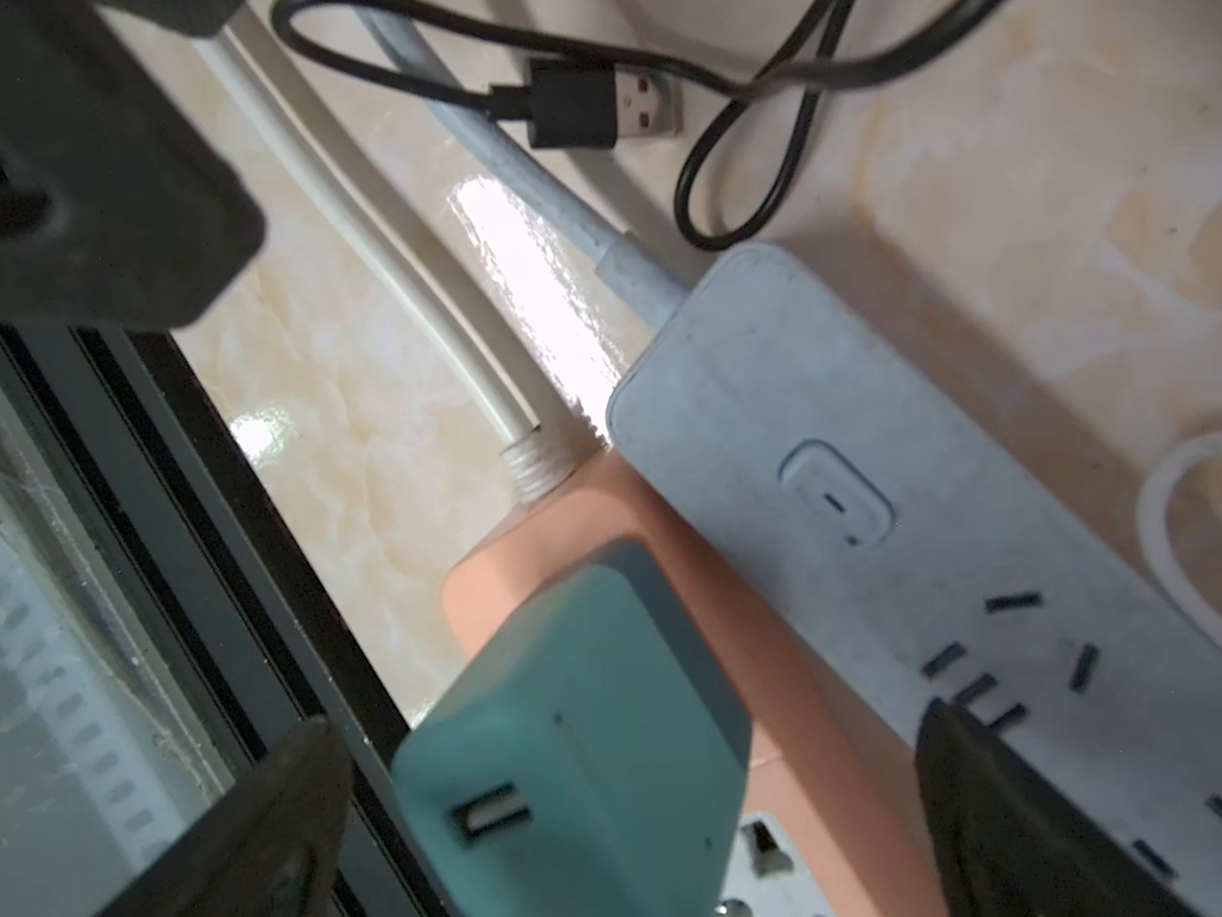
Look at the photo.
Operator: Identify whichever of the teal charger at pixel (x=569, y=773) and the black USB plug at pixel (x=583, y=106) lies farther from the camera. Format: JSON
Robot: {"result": "black USB plug"}
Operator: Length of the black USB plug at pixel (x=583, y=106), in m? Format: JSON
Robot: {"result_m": 0.036}
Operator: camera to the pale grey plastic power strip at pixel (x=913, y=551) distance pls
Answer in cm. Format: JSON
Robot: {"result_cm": 10.6}
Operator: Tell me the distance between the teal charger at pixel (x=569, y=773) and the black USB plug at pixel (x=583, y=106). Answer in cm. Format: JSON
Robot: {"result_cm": 10.0}
